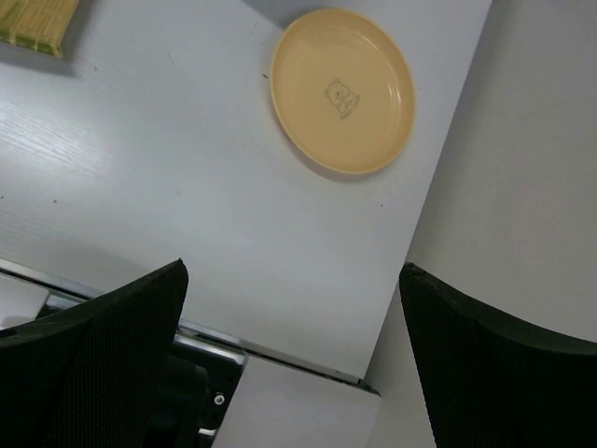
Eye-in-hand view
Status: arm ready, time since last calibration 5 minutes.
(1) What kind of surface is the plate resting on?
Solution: A smooth white countertop or tabletop
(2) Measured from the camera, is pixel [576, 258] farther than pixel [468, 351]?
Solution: Yes.
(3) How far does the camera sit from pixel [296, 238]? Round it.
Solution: ~43 centimeters.
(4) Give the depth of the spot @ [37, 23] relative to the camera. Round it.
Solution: ~31 centimeters.
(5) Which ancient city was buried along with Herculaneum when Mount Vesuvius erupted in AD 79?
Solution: The Roman city of Pompeii was buried in that eruption.
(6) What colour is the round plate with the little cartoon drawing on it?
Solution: The plate is a pale yellow-orange colour.
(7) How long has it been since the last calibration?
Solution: 5 minutes
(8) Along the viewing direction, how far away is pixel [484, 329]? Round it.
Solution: ~8 centimeters.
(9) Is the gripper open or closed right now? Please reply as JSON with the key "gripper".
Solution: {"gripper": "open"}
